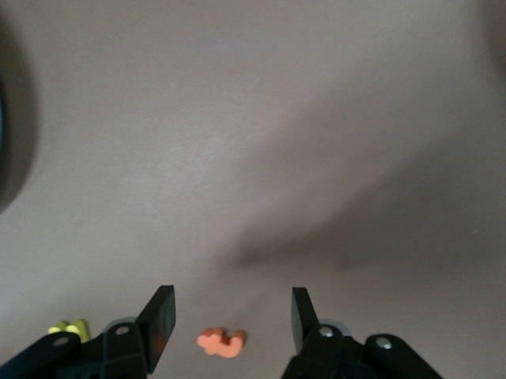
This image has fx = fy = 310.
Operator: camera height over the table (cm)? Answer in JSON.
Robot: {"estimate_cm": 19.9}
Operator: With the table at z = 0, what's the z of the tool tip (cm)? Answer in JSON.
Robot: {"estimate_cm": 4.7}
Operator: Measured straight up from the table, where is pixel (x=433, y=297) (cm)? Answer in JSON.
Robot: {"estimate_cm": 0.0}
